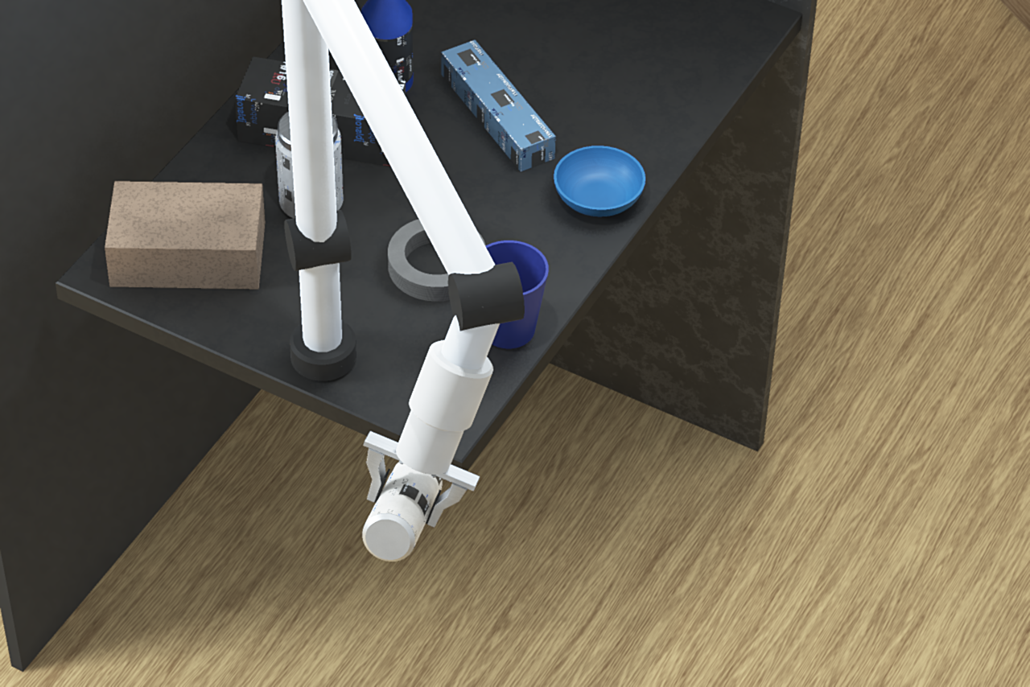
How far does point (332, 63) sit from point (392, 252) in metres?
0.363

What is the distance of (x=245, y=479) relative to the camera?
167.11 inches

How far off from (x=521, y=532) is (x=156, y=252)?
3.498ft

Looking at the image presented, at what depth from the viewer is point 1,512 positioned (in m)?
3.765

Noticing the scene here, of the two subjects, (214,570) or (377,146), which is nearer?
(377,146)

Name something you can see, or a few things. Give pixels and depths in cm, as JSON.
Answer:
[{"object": "bowl", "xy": [599, 180], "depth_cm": 345.1}]

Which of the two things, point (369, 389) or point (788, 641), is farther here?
point (788, 641)

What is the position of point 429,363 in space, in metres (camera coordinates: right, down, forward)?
(-0.083, 0.019, 2.780)

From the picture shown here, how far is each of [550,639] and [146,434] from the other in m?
0.641

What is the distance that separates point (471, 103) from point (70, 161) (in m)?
0.507

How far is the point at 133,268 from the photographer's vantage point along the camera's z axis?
10.830 ft

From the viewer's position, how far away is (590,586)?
4.120 metres

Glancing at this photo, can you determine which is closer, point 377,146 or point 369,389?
point 369,389

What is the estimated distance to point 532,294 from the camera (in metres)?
3.196

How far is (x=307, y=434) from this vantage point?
4306 millimetres

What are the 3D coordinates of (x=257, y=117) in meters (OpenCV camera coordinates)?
(-0.310, -0.271, 3.457)

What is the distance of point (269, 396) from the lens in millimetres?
4357

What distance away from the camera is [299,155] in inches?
118.16
